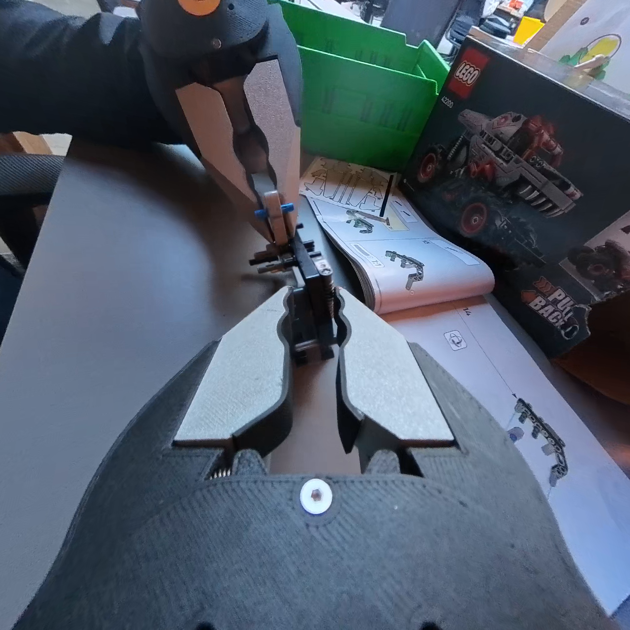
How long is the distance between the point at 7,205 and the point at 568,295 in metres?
0.61

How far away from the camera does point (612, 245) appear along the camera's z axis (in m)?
0.18

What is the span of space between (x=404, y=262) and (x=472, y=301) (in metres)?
0.08

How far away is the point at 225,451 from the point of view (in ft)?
0.20

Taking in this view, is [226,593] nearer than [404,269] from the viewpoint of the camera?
Yes

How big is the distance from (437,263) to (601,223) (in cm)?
10.3

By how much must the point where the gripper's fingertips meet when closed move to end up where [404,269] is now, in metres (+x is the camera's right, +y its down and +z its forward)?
(0.074, -0.023, 0.064)

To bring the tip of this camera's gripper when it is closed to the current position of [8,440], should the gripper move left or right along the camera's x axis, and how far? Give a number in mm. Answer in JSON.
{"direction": "left", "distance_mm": 156}

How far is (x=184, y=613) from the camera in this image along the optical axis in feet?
0.12

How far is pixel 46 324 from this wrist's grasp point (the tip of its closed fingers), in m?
0.17

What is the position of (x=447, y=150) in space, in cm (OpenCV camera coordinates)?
(13.7, -17.0, 27.2)

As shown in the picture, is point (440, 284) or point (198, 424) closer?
point (198, 424)

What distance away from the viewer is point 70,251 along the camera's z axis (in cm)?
20.4

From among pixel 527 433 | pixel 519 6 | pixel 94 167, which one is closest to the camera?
pixel 527 433

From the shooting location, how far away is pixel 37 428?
0.458ft

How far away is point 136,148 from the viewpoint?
28.9cm

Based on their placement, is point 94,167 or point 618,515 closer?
point 618,515

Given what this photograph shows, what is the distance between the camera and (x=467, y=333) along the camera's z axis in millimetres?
225

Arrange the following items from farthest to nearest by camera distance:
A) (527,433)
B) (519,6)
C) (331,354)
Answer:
1. (519,6)
2. (527,433)
3. (331,354)

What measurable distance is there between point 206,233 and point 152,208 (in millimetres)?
58

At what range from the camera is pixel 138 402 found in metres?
0.15

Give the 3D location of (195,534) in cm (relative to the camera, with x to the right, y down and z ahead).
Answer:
(-2.0, 3.7, 4.5)

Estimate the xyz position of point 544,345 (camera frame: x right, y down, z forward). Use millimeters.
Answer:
(200, 26, 230)

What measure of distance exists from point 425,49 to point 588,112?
0.34m

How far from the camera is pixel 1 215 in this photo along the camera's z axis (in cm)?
35.1

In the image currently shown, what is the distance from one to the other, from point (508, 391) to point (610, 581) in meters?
0.11

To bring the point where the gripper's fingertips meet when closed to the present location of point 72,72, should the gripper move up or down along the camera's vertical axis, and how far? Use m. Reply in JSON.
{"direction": "up", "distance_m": 0.194}
